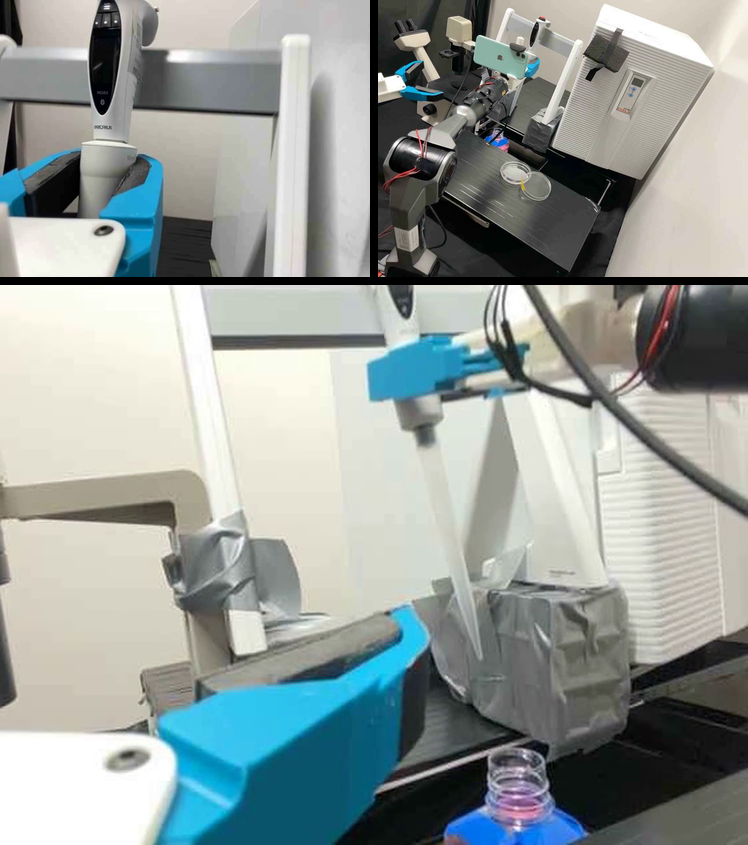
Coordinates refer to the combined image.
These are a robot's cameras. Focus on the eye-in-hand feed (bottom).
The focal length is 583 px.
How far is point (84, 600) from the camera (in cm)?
109.6
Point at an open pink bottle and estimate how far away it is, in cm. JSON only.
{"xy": [515, 813], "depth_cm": 35.0}
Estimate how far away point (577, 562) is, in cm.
46.2
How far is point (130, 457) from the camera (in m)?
1.06
